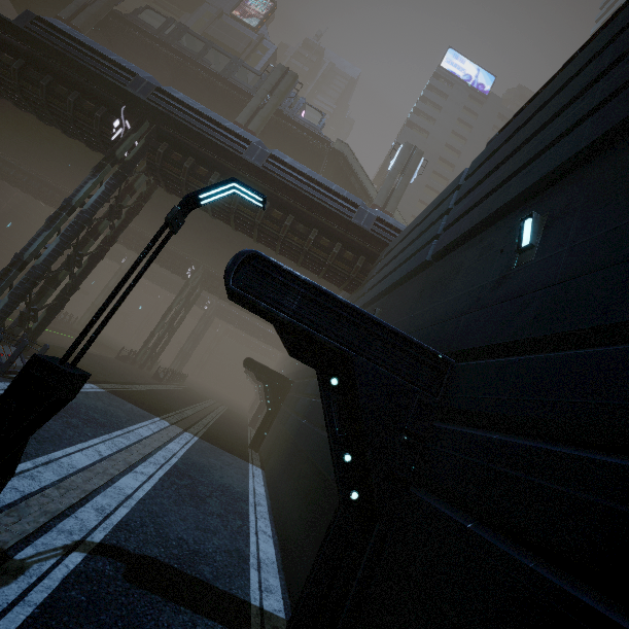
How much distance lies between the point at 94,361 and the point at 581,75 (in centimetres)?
2745

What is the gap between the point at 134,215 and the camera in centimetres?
1758

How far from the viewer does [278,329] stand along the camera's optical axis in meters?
4.71

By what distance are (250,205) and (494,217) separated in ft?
39.6

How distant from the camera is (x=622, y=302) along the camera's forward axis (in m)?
2.92

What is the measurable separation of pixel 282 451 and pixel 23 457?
9845 millimetres

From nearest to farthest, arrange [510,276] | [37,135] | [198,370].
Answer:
[510,276] < [37,135] < [198,370]

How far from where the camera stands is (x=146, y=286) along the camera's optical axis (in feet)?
220

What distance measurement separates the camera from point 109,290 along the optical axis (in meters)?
47.0

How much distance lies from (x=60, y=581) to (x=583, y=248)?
792cm

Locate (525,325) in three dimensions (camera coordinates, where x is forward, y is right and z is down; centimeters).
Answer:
(394, 255, 13)

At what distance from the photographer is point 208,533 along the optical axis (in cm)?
764

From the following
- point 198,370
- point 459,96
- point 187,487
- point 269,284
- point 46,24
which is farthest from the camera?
point 198,370

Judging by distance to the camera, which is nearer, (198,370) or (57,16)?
(57,16)

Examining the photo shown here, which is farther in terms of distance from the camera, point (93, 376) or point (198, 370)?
point (198, 370)

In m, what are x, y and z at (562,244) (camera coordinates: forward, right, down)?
(4.39, 3.36, -0.95)

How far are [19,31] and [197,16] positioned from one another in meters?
44.7

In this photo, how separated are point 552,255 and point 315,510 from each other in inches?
280

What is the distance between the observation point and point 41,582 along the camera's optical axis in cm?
426

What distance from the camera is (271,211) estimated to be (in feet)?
51.9

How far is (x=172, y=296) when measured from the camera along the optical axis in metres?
67.3

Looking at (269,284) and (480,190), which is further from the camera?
(480,190)

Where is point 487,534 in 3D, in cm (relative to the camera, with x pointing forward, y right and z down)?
(306, 160, 204)
